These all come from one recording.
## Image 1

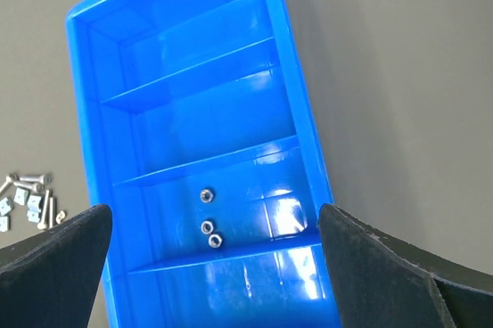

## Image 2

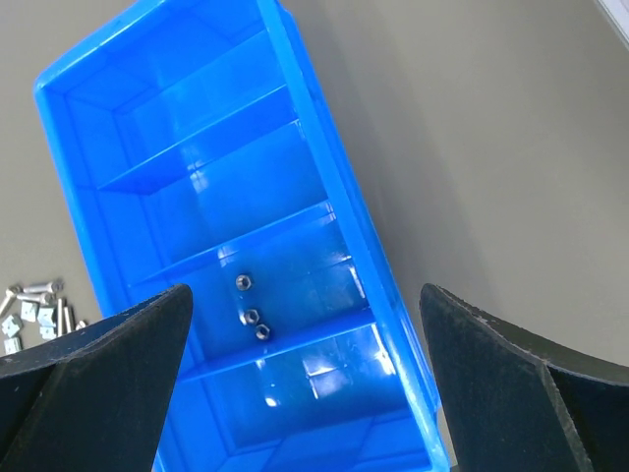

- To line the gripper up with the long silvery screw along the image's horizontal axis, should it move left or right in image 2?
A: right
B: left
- B
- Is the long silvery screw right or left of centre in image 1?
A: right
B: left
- B
